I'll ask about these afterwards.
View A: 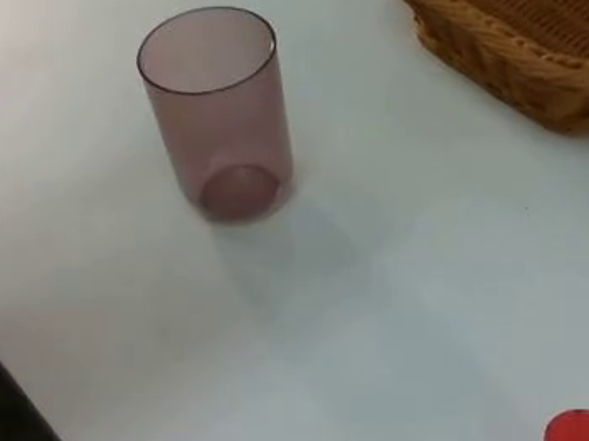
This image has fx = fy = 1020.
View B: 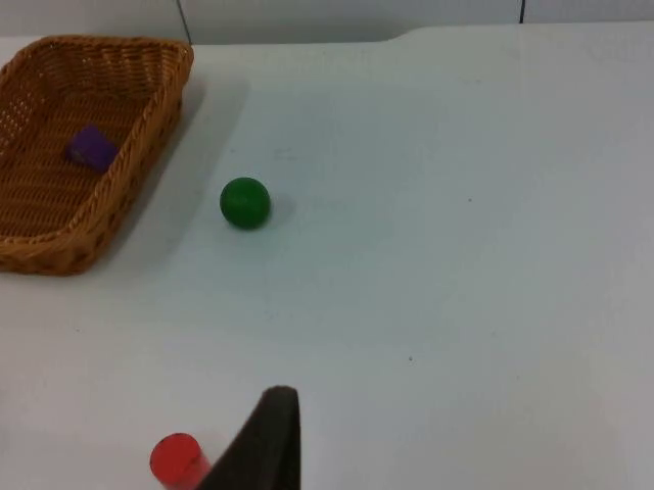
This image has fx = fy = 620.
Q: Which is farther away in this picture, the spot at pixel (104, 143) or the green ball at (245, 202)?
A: the spot at pixel (104, 143)
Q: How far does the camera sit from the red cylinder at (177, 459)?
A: 357 mm
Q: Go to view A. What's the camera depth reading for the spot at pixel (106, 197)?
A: 582 mm
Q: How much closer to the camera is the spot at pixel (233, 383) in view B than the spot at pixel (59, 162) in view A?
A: 157 mm
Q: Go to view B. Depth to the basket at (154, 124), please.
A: 576 mm
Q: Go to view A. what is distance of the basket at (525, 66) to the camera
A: 522 mm
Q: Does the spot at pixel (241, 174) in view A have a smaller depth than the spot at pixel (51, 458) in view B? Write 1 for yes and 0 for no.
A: 0
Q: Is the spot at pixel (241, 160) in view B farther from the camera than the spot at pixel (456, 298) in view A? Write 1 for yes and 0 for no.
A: 1
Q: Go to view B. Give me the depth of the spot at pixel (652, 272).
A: 475 mm
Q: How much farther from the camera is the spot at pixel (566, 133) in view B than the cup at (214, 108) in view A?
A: 93 mm
